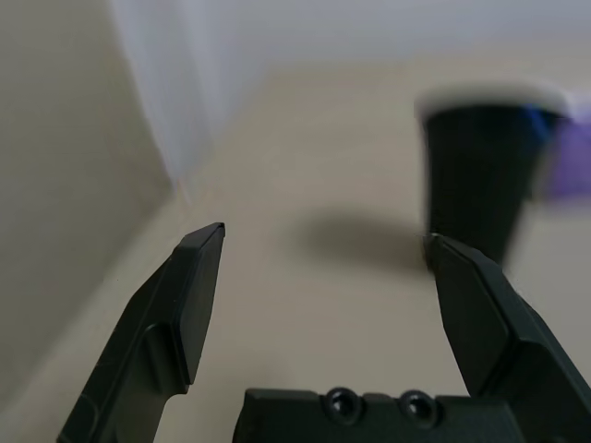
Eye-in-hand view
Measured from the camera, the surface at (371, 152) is 0.491 metres away.
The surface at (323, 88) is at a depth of 0.797 metres.
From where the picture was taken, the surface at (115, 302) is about 0.324 metres away.
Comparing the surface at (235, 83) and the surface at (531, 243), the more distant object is the surface at (235, 83).
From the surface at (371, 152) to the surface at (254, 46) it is 0.638 metres.
